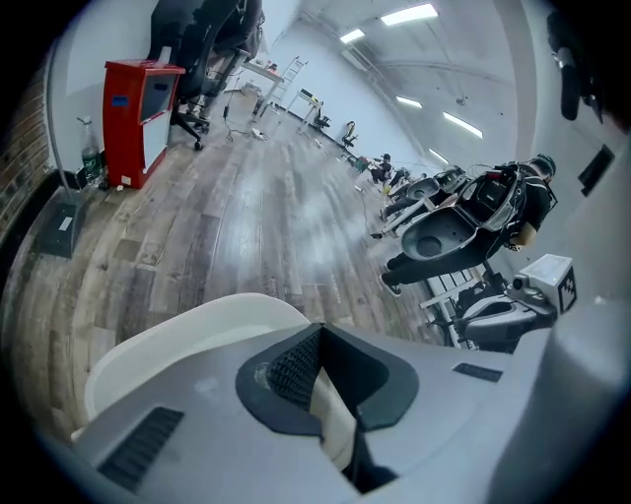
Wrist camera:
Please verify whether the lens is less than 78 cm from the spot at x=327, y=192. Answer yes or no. No.
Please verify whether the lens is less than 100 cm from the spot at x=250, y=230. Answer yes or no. Yes.
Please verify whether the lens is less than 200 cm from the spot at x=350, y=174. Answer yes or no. No.
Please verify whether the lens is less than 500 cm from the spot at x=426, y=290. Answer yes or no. Yes.
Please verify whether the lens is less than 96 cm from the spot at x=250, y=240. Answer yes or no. Yes.
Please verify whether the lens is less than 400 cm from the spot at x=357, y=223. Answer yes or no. Yes.
